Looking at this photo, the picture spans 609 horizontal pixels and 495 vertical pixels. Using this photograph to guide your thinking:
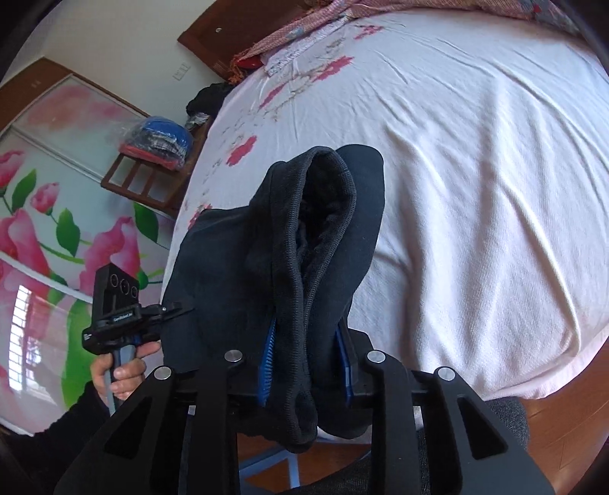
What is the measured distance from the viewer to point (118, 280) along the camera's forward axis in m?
0.23

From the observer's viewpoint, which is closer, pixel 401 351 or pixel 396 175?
pixel 401 351

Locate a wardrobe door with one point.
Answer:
(41, 213)

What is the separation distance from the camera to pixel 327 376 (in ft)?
0.30

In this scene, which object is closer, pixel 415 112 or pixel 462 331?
pixel 462 331

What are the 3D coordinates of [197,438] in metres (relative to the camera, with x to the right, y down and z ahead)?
(-0.026, 0.044, 0.039)

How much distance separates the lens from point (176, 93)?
145.1 centimetres

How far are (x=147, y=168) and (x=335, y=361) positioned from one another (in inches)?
64.72

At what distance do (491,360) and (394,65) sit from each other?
435mm

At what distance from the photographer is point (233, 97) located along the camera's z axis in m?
0.98

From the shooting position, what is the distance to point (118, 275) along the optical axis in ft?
0.78

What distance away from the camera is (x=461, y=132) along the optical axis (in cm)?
17.8

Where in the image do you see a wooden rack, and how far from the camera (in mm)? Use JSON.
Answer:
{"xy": [140, 183], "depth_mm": 1141}

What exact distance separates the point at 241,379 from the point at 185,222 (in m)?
0.60

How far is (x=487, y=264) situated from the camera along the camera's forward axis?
135 mm

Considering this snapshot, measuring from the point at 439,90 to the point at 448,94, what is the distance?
1.8 centimetres

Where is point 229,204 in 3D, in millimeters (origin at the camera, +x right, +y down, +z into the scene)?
(-143, -96, 422)

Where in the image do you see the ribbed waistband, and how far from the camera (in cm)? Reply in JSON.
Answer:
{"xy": [304, 273], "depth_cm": 10.1}

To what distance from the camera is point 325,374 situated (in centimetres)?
9.0

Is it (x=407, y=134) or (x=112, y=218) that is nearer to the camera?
(x=407, y=134)
